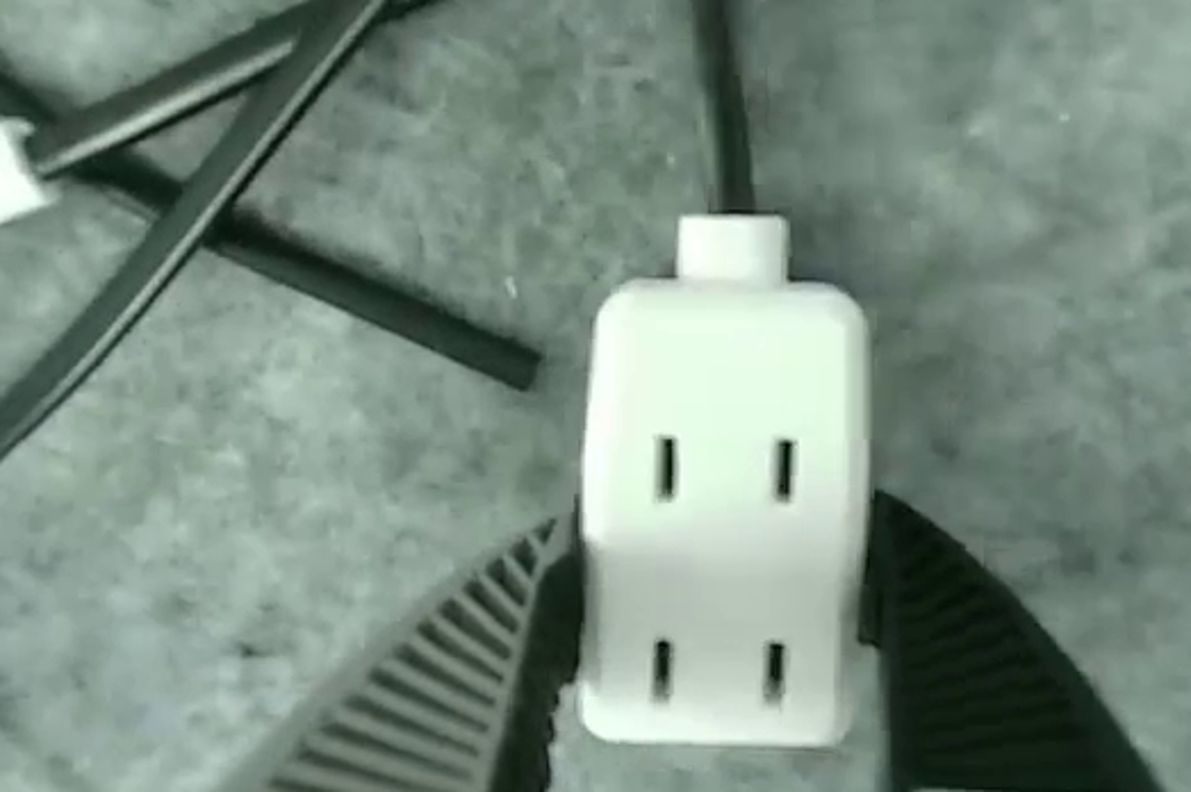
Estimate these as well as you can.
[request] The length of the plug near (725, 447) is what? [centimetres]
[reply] 5.5 centimeters.
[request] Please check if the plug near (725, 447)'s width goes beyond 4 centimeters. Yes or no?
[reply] No.
